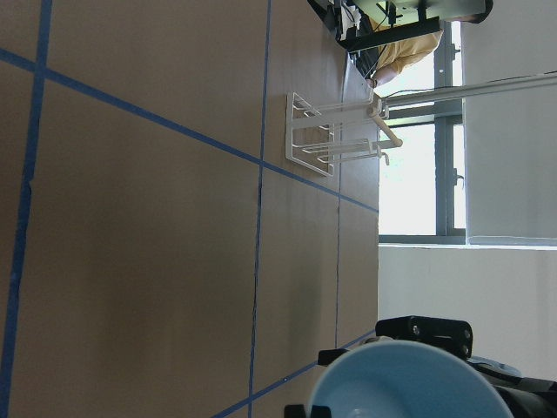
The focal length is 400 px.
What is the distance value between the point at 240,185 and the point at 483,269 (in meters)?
2.089

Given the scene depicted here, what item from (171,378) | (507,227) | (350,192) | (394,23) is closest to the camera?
(171,378)

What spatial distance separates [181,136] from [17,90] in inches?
8.14

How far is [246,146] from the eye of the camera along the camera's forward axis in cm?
66.8

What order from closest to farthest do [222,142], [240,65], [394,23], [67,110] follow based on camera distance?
[67,110] < [222,142] < [240,65] < [394,23]

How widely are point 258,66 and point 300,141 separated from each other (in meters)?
0.196

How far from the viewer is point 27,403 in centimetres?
35.1

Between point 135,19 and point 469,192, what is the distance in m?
2.344

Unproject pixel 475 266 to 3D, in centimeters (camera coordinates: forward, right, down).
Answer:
(232.1, 112.8, 31.8)

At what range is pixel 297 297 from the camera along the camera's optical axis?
2.719 ft

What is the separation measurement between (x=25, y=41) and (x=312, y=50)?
26.39 inches

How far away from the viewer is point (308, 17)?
2.948 ft

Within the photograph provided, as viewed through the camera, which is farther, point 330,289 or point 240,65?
point 330,289

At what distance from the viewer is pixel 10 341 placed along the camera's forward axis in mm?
340

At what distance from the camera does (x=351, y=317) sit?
1.130 meters

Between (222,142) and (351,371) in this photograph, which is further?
(222,142)

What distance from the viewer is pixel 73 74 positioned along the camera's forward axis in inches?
15.54

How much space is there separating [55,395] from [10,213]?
173 mm

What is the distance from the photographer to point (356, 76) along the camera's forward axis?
120.5cm

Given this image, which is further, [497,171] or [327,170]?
[497,171]

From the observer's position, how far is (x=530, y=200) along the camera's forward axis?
7.386ft

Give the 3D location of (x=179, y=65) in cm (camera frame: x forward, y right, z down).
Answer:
(52.9, -13.0, -19.0)

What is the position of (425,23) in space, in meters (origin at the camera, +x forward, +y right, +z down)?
(1.131, 0.409, -0.525)
